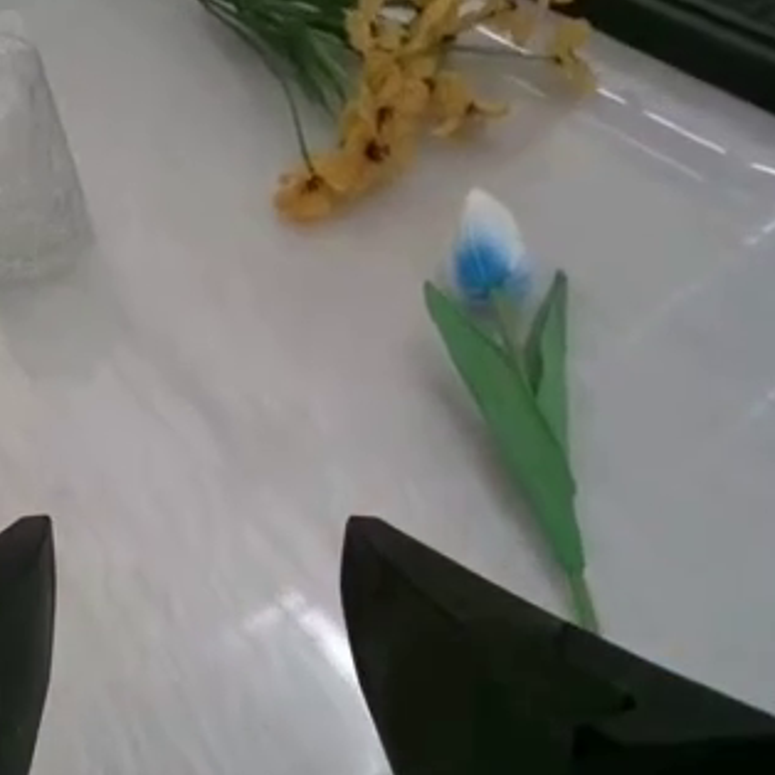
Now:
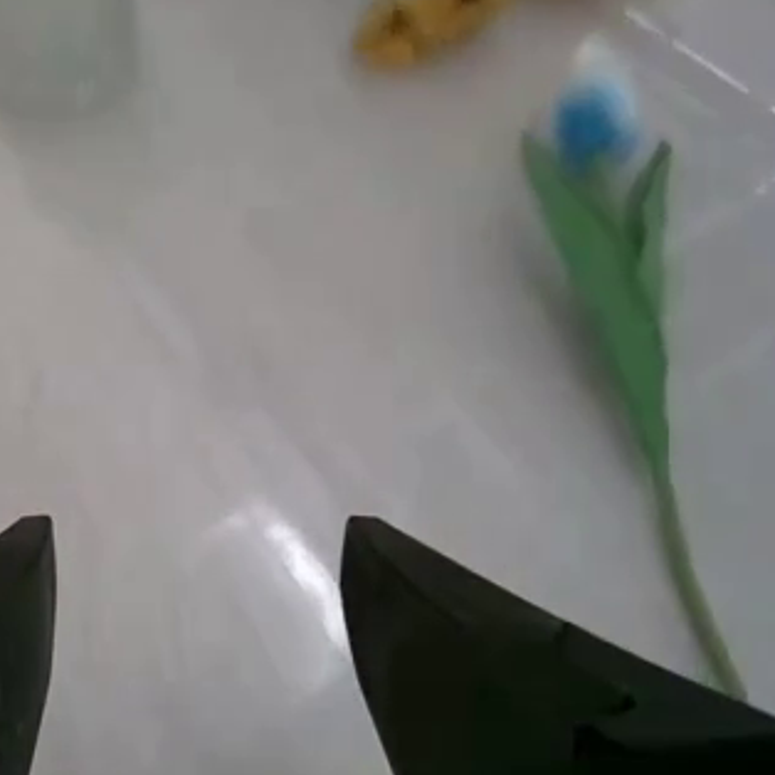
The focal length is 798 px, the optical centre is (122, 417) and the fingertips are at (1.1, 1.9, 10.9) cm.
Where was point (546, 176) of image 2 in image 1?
[448, 319]
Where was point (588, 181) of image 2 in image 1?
[488, 319]
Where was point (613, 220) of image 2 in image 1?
[513, 355]
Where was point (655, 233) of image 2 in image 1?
[554, 361]
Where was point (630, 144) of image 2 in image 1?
[524, 282]
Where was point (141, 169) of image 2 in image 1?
[97, 325]
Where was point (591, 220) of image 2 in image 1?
[492, 356]
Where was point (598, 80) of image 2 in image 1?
[488, 228]
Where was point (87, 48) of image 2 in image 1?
[43, 222]
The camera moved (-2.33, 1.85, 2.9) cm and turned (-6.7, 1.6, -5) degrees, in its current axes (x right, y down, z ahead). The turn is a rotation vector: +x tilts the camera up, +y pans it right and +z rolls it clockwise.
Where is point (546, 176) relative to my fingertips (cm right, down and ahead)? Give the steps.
Match in image 1: (448, 319)
Lens distortion: small
Without the rotation = (448, 319) rotated by (6.7, -1.6, 5) degrees = (440, 253)
Disparity in x = 440 - 546 = -106 px
Pixels from centre = 440 - 122 = 318 px
Depth = (focal length · move right - pixels from centre · move ahead) / disparity = (798 · (-2.33) - 318 · 2.9) / (-106) = (-1859.34 - 922.2) / (-106) = -2781.54 / (-106) = 26.2 cm
Right of the camera ≈ 14.1 cm
Down from the camera ≈ -8.0 cm
Offset = (right, down, depth) - fingertips = (14.1, -8.0, 26.2) - (1.1, 1.9, 10.9) = (13.0, -9.9, 15.3) cm
Between the fingers? no
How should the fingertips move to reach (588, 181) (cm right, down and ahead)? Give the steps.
Match in image 1: (488, 319)
Lens distortion: small
Without the rotation = (488, 319) rotated by (6.7, -1.6, 5) degrees = (479, 256)
Disparity in x = 479 - 588 = -109 px
Pixels from centre = 479 - 122 = 357 px
Depth = (focal length · move right - pixels from centre · move ahead) / disparity = (798 · (-2.33) - 357 · 2.9) / (-109) = (-1859.34 - 1035.3) / (-109) = -2894.64 / (-109) = 26.6 cm
Right of the camera ≈ 15.7 cm
Down from the camera ≈ -8.0 cm
Offset = (right, down, depth) - fingertips = (15.7, -8.0, 26.6) - (1.1, 1.9, 10.9) = (14.6, -9.9, 15.7) cm
Between the fingers? no
